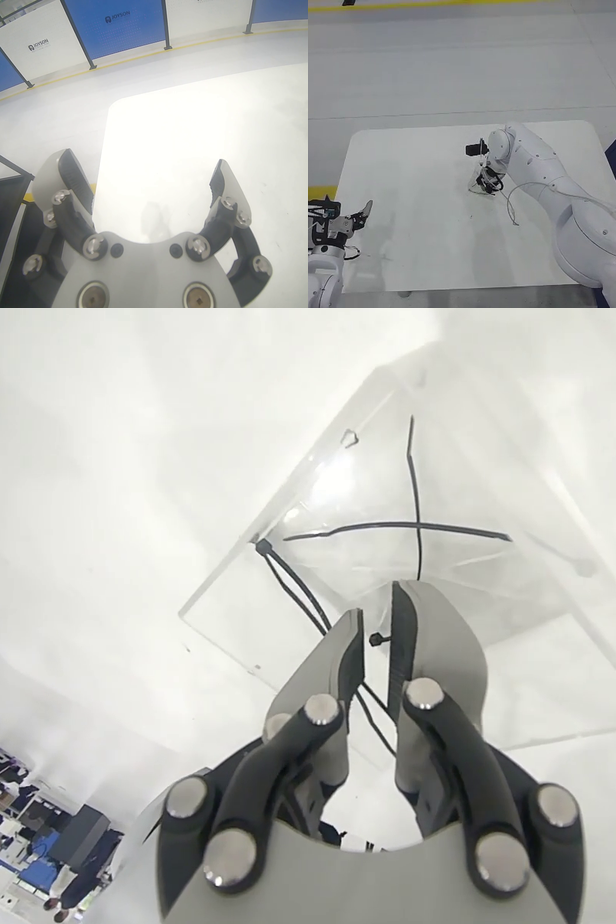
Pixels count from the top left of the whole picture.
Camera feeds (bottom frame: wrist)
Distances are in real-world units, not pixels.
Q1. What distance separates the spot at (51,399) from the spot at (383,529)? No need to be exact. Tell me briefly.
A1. 13 centimetres or so.

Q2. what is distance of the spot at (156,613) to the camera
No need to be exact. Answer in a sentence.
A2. Its depth is about 21 centimetres.

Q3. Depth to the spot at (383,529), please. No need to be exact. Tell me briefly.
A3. Close to 12 centimetres.

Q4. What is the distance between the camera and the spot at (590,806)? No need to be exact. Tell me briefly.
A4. Somewhere near 17 centimetres.

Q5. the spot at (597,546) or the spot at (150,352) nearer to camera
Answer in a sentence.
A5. The spot at (597,546) is nearer the lens.

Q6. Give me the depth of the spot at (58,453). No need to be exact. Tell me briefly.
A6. Depth: 16 centimetres.

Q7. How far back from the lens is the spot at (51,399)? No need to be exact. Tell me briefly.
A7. 14 centimetres from the camera.

